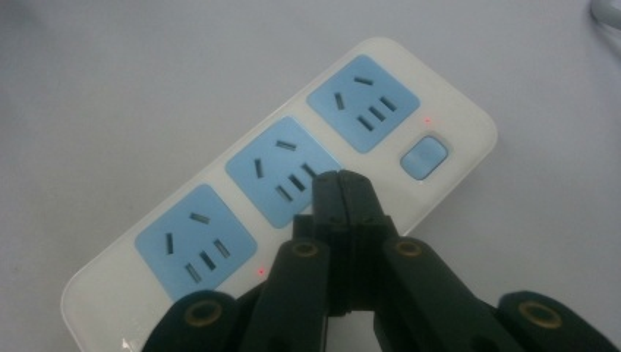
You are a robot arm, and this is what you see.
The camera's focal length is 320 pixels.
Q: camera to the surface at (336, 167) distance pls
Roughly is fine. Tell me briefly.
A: Approximately 12 centimeters.
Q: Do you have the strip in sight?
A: yes
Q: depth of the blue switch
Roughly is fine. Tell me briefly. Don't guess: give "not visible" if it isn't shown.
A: About 12 centimeters.
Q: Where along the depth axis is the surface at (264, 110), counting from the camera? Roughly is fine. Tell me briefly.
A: About 16 centimeters from the camera.
